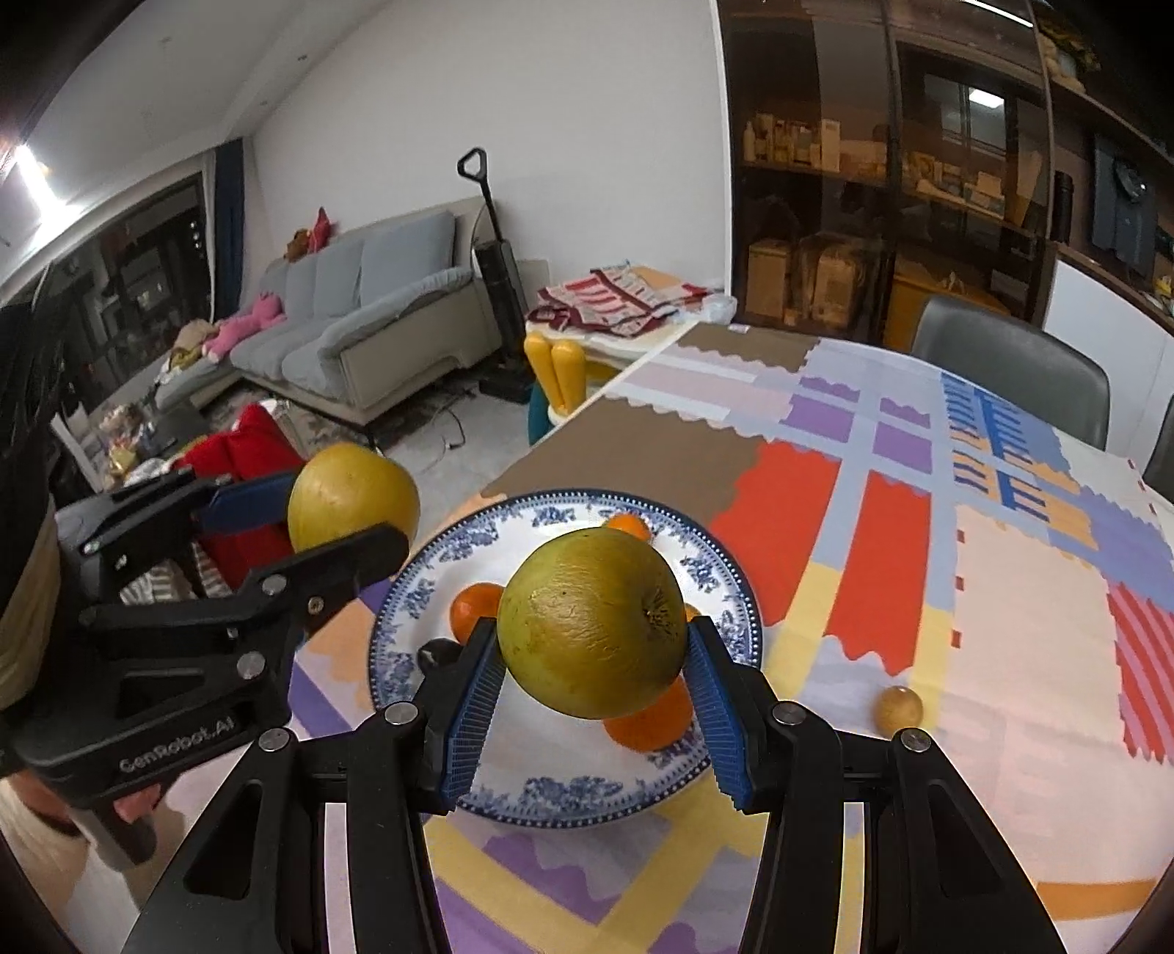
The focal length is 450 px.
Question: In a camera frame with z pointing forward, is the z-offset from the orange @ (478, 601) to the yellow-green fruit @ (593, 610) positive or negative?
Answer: Negative

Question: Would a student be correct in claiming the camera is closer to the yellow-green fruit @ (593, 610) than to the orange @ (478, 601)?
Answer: Yes

